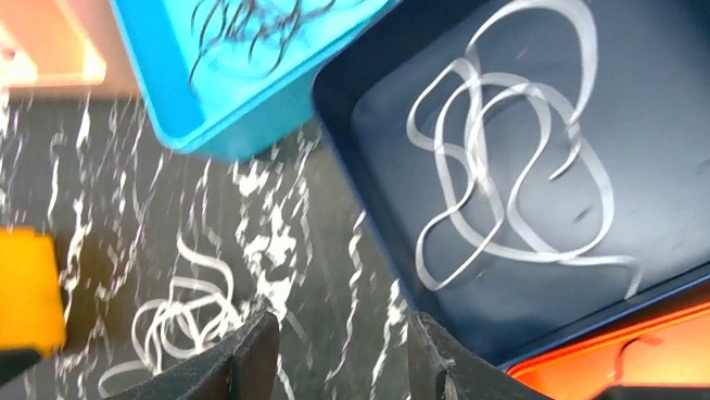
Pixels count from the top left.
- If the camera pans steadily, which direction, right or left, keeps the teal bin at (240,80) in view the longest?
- Left.
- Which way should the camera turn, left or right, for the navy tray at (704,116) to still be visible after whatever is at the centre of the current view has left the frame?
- Right.
